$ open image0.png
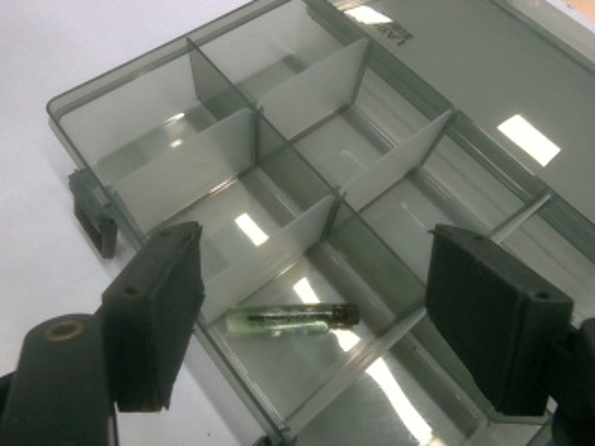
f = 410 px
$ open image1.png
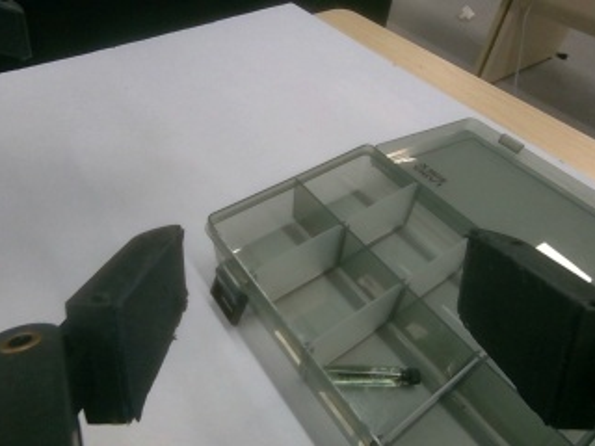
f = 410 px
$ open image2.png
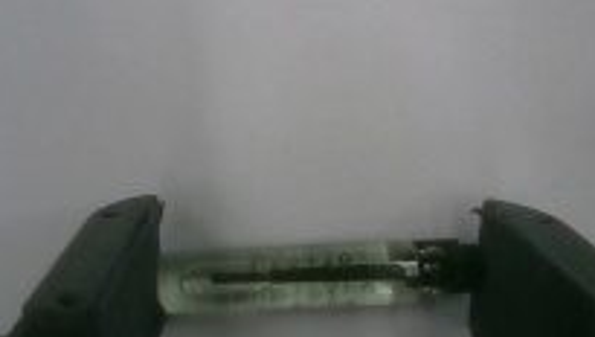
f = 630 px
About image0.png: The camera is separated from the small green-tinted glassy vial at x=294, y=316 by 16.1 cm.
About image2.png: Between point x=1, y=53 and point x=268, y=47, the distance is 4.6 cm.
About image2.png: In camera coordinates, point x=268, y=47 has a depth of 11.0 cm.
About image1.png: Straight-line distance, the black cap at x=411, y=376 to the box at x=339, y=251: 8.0 cm.
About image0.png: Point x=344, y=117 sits 20.7 cm from the camera.
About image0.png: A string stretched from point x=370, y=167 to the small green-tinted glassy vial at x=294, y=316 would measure 6.5 cm.
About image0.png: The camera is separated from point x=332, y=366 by 15.6 cm.
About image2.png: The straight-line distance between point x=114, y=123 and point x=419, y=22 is 5.5 cm.
